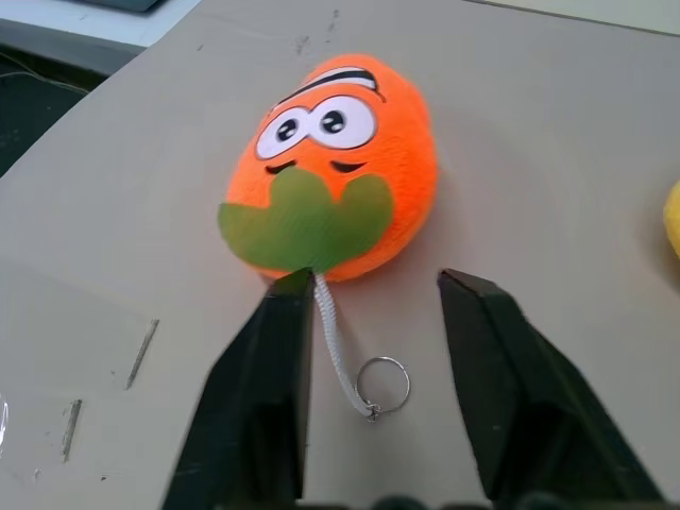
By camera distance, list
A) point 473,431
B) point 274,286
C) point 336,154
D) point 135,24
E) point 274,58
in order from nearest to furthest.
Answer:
point 473,431, point 274,286, point 336,154, point 274,58, point 135,24

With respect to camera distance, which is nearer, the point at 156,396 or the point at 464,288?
the point at 464,288

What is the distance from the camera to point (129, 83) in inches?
9.37

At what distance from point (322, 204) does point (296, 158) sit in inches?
0.80

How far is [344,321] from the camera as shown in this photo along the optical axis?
146 millimetres

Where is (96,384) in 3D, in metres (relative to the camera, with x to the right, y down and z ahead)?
(-0.087, 0.045, 0.148)

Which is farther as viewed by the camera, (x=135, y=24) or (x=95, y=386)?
(x=135, y=24)

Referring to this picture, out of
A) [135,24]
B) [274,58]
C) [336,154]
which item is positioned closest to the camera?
[336,154]

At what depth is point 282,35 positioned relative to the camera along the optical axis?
0.25 m

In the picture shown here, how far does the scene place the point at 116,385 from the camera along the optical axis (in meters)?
0.15

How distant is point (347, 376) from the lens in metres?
0.14

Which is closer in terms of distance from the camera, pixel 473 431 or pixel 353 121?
pixel 473 431

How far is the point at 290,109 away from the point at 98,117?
0.432 feet

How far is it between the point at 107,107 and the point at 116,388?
160 mm

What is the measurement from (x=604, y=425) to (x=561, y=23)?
234 millimetres

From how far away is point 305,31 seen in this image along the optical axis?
24.7 cm

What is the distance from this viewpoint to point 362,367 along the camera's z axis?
0.14 m

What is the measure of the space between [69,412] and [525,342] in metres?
0.15

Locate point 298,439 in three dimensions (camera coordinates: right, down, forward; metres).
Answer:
(-0.007, 0.032, 0.073)

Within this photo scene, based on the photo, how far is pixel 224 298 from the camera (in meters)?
0.16

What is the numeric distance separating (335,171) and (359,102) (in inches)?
1.22

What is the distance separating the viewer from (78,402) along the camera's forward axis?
0.14 m

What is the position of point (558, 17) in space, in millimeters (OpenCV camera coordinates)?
(119, -131, 227)
